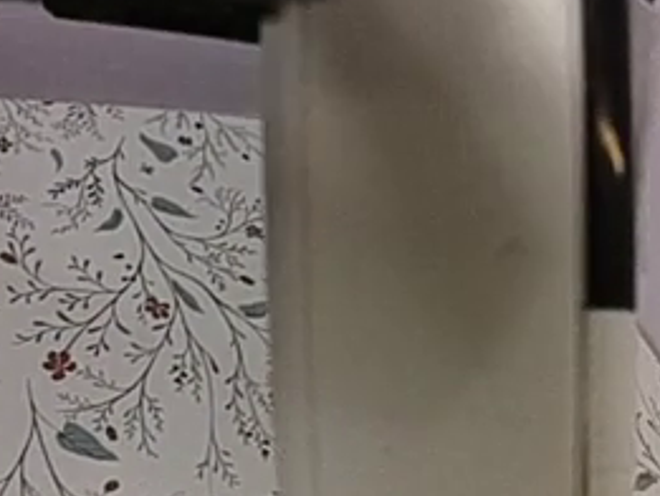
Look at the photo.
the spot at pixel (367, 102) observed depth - 0.052 m
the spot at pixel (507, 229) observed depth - 0.052 m
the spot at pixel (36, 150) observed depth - 0.558 m
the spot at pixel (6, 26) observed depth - 0.584 m
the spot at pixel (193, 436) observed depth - 0.450 m
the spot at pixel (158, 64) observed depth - 0.668 m
